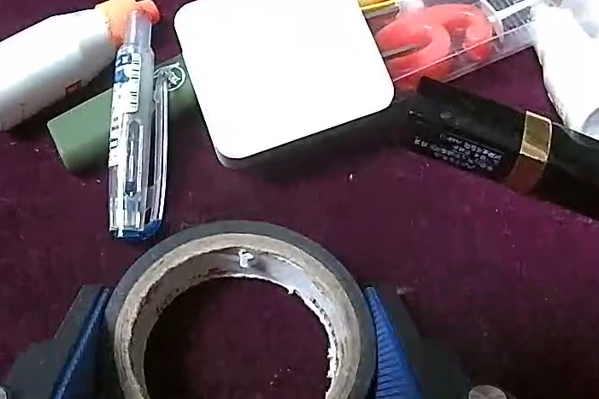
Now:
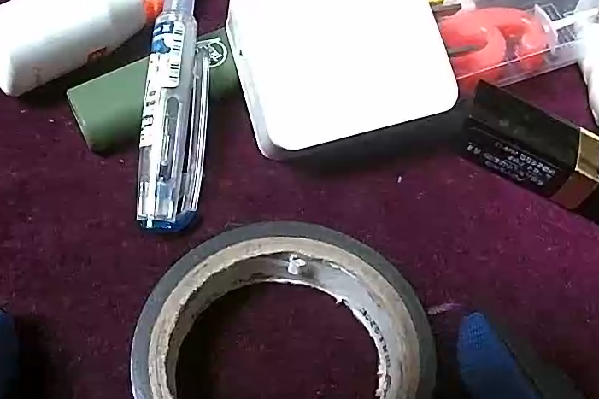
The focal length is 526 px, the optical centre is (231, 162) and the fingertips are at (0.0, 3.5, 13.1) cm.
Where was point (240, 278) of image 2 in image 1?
[198, 273]
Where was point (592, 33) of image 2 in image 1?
[545, 17]
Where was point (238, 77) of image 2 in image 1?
[195, 97]
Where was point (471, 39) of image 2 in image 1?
[416, 38]
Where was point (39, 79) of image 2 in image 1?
[24, 113]
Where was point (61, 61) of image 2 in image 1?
[42, 96]
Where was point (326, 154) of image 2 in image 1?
[273, 159]
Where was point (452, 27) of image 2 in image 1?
[398, 28]
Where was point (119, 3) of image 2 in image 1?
[88, 40]
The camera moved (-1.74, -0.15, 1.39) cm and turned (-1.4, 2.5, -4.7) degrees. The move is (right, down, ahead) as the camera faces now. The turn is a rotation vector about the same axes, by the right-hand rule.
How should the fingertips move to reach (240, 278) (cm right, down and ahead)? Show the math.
In image 1: (198, 273)
Lens distortion: small
Without the rotation = (198, 273) rotated by (1.4, -2.5, 4.7) degrees = (167, 256)
Shift in x = 167 - 240 = -73 px
Pixels from centre = 167 - 231 = -64 px
Depth = (focal length × move right - pixels from centre × move ahead) / shift = (526 × (-1.74) - (-64) × 1.39) / (-73) = (-915.24 - (-88.96)) / (-73) = -826.28 / (-73) = 11.3 cm
Right of the camera = (x - centre x) × depth / focal length = (240 - 231) × 11.3 / 526 = 0.2 cm
Down from the camera = (y - centre y) × depth / focal length = (278 - 162) × 11.3 / 526 = 2.5 cm
From the fingertips = (right, down, depth) - fingertips = (0.2, 2.5, 11.3) - (0.0, 3.5, 13.1) = (0.2, -1.0, -1.8) cm
Between the fingers? maybe
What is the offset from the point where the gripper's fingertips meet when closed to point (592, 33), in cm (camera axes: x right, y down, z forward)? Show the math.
In image 1: (545, 17)
Lens distortion: too large to triangulate
Estimated depth ≈ 13.7 cm
Right of the camera ≈ 11.7 cm
Down from the camera ≈ -4.2 cm
From the fingertips = (right, down, depth) - fingertips = (11.7, -4.2, 13.7) - (0.0, 3.5, 13.1) = (11.7, -7.7, 0.6) cm
Between the fingers? no
